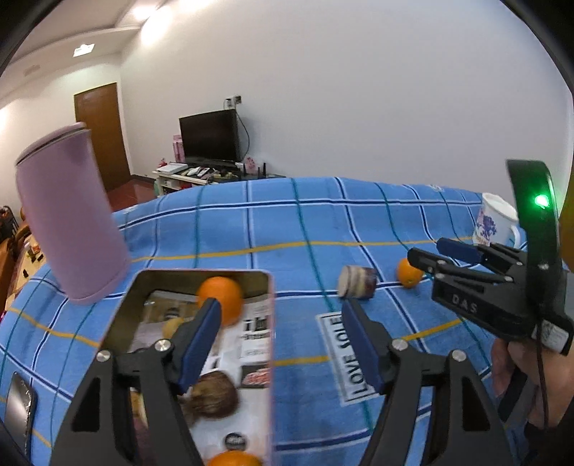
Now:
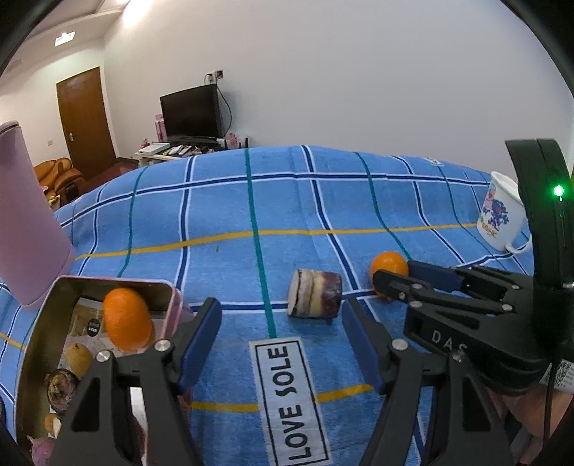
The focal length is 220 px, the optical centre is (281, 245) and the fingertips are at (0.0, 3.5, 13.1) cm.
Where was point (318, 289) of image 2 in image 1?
[362, 277]
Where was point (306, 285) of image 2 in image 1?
[354, 273]
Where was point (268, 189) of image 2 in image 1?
[311, 210]
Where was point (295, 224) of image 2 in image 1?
[335, 237]
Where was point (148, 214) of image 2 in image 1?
[213, 226]
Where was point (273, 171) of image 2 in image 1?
[315, 197]
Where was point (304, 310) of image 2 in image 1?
[353, 291]
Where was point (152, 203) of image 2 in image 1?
[215, 217]
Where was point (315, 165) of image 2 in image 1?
[346, 194]
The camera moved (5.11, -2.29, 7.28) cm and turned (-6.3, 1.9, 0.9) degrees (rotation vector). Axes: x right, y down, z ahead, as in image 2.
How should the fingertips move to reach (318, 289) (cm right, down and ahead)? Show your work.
Same point in image 1: (362, 277)
Lens distortion: small
Without the rotation = (362, 277) rotated by (6.3, -1.9, -0.9) degrees = (353, 251)
Shift in y = 251 - 289 = -38 px
Pixels from centre = 251 - 245 = 6 px
Depth = (focal length * move down - pixels from centre * move ahead) / shift = (220 * (-2.29) - 6 * 7.28) / (-38) = (-503.8 - 43.68) / (-38) = -547.48 / (-38) = 14.4 cm
Right of the camera = (x - centre x) * depth / focal length = (318 - 281) * 14.4 / 220 = 2.4 cm
Down from the camera = (y - centre y) * depth / focal length = (289 - 245) * 14.4 / 220 = 2.9 cm
From the fingertips = (right, down, depth) - fingertips = (2.4, 2.9, 14.4) - (0.0, 3.5, 13.1) = (2.4, -0.6, 1.3) cm
Between the fingers? maybe
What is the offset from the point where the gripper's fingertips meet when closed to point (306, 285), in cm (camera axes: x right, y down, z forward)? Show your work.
Same point in image 1: (354, 273)
Lens distortion: too large to triangulate
Depth ≈ 14.7 cm
Right of the camera = (x - centre x) * depth / focal length = (306 - 281) * 14.7 / 220 = 1.7 cm
Down from the camera = (y - centre y) * depth / focal length = (285 - 245) * 14.7 / 220 = 2.7 cm
From the fingertips = (right, down, depth) - fingertips = (1.7, 2.7, 14.7) - (0.0, 3.5, 13.1) = (1.7, -0.8, 1.6) cm
Between the fingers? no
